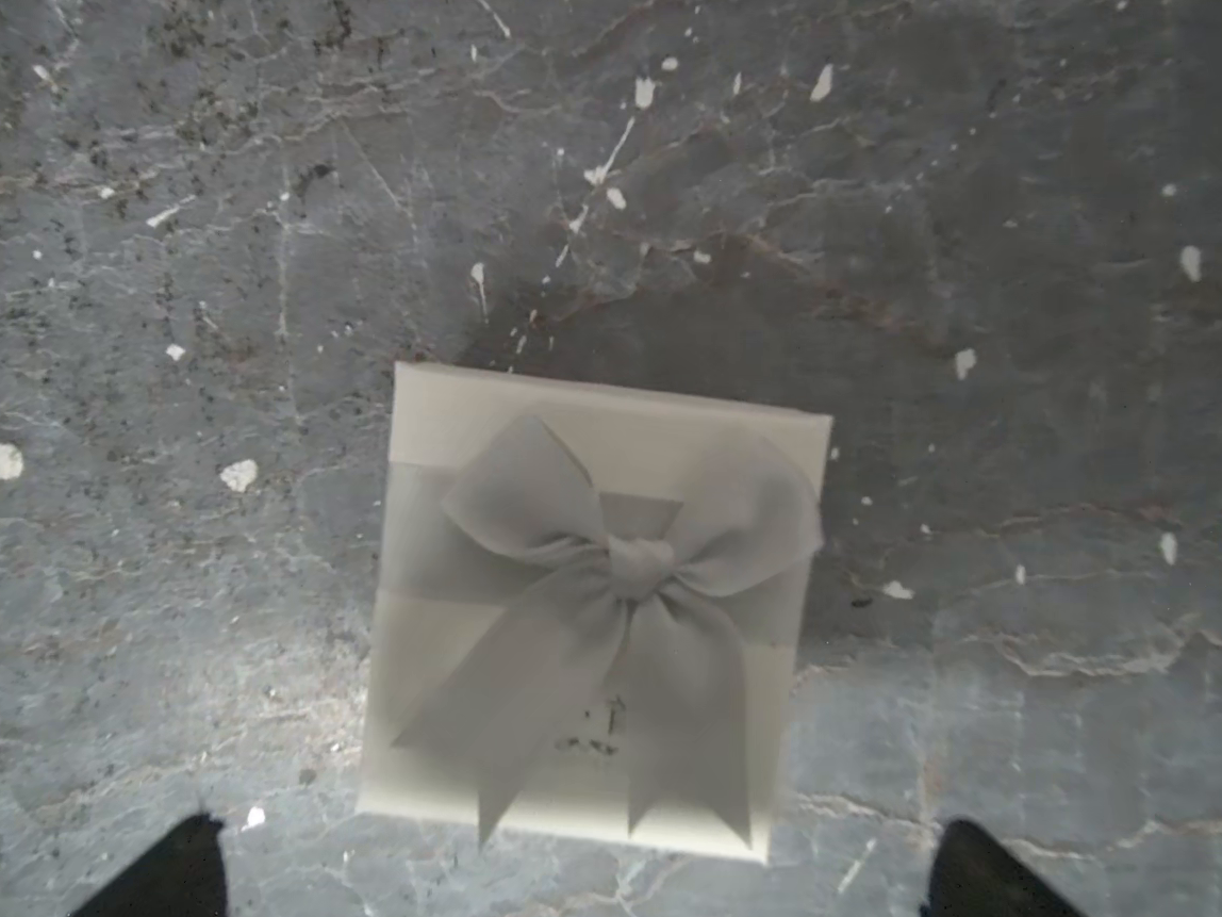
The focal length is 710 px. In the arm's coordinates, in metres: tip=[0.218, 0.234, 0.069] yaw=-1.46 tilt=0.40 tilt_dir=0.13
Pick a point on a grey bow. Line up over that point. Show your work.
Grey bow: pixel (616, 616)
Going straight down, the gripper lands at: (596, 744)
Gap right in the image ≈ 0.003 m
Gap up in the image ≈ 0.023 m
Image right, in the arm's axes = (cos(yaw), sin(yaw)) = (cos(-1.46), sin(-1.46)) = (0.111, -0.994)
Image up, in the arm's axes = (-sin(yaw), cos(yaw)) = (0.994, 0.111)
Move = gap right × image right + gap up × image up = 0.003 × (0.111, -0.994) + 0.023 × (0.994, 0.111) = (0.023, 0.000) m
Goal = tip + move = (0.218, 0.234) + (0.023, 0.000) = (0.241, 0.234) m
Distance to move = √(0.023² + 0.000²) = 0.023 m
Already lined up (within 0.02 m)? 0.023 ≥ 0.02, so no
